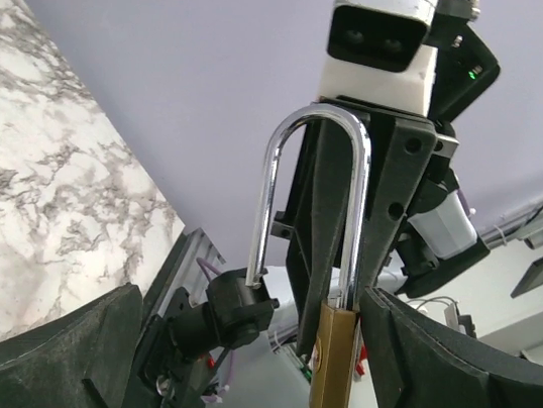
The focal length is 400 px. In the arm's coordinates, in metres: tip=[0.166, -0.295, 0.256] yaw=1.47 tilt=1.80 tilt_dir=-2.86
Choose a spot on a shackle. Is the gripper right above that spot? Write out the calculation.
Shackle: at (350, 124)
Spot straight below the gripper: left of the picture
Error right in the picture: about -0.028 m (as if seen from straight overhead; perspective puts the point's pixel right of the landing spot)
Error up in the picture: about 0.033 m
Picture right, in the arm's axes = (cos(yaw), sin(yaw)) = (cos(1.47), sin(1.47)) = (0.101, 0.995)
Picture up, in the arm's axes = (-sin(yaw), cos(yaw)) = (-0.995, 0.101)
Move = error right * picture right + error up * picture up = -0.028 * (0.101, 0.995) + 0.033 * (-0.995, 0.101) = (-0.036, -0.025) m
Target = tip + move = (0.166, -0.295) + (-0.036, -0.025) = (0.130, -0.320) m
Distance to move = sqrt((-0.036)^2 + (-0.025)^2) = 0.044 m
Lined up (within 0.02 m)? 0.044 >= 0.02, so no
